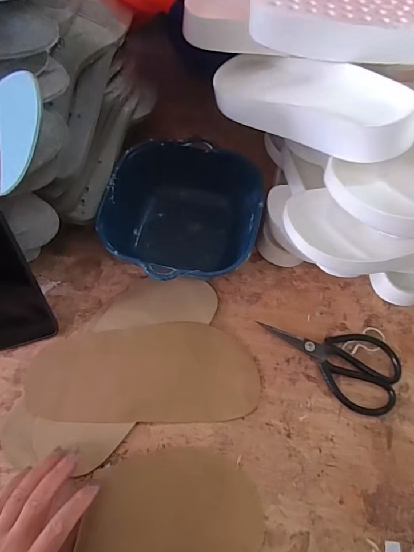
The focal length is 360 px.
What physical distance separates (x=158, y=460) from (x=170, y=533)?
0.07 m

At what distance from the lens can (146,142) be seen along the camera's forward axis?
0.48m

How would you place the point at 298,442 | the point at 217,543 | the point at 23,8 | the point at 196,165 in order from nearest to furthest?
the point at 23,8 < the point at 217,543 < the point at 298,442 < the point at 196,165

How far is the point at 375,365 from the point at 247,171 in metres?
0.29

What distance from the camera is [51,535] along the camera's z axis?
30.1cm

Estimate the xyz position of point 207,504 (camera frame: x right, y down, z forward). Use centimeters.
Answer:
(0.1, 23.3, 37.0)

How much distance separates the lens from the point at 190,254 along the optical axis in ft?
1.60

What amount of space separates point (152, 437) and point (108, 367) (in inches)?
3.58

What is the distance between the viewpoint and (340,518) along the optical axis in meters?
0.37

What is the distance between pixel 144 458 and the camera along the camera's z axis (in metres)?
0.38

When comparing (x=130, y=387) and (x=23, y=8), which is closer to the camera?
(x=23, y=8)

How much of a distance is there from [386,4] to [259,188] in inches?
8.51

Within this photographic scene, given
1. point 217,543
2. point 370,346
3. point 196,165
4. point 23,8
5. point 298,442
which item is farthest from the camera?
point 196,165

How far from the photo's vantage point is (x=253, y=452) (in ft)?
1.29

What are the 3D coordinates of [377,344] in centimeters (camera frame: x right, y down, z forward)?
(20.8, 8.4, 44.3)

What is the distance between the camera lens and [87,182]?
45.2 cm

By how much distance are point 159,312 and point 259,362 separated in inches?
5.33

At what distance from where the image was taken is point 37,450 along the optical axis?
372 millimetres

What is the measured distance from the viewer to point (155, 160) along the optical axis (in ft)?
1.73

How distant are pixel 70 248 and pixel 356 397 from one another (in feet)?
1.32

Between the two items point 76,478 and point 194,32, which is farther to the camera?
point 194,32

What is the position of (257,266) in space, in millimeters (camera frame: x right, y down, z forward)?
(67, -13, 489)

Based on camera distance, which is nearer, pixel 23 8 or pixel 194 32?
pixel 23 8
